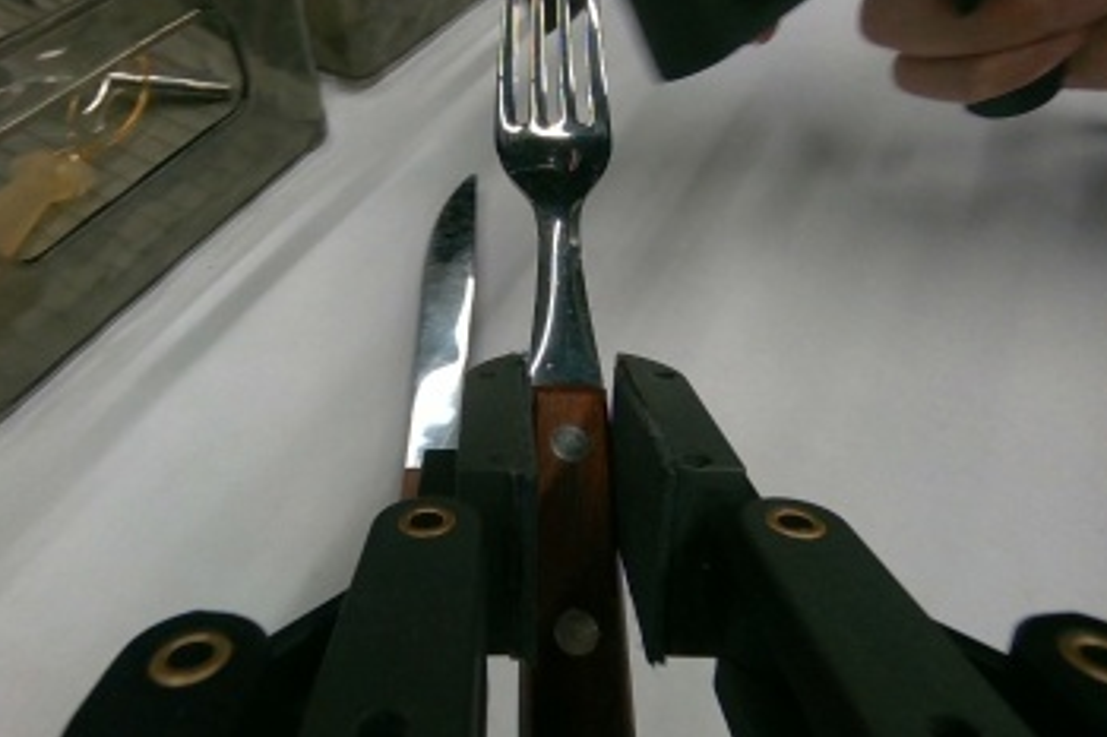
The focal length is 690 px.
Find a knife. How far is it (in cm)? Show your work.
Pixel: (444, 327)
Endpoints: (419, 334), (469, 339)
Size in the image = sqrt((469 - 419)^2 + (339 - 334)^2) = 50 px
Physical size ≈ 1.4 cm
Distance = focal length * physical size / size in the image = 690 * 1.4 / 50 = 19.3 cm
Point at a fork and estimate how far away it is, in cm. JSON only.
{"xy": [558, 134], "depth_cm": 12.9}
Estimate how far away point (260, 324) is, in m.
0.198
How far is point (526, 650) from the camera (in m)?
0.077
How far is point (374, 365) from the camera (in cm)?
19.2
